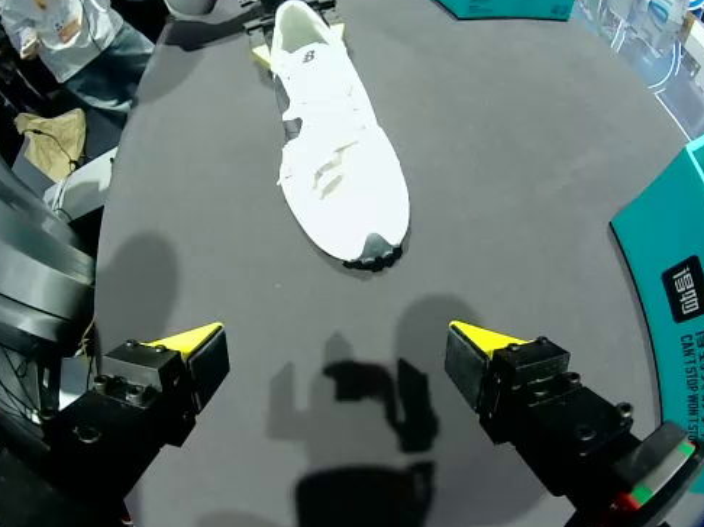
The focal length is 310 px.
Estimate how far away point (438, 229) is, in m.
0.271
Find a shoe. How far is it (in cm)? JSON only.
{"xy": [341, 181], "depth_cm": 24.4}
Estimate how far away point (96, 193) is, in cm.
68.8
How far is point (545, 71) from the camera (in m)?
0.347
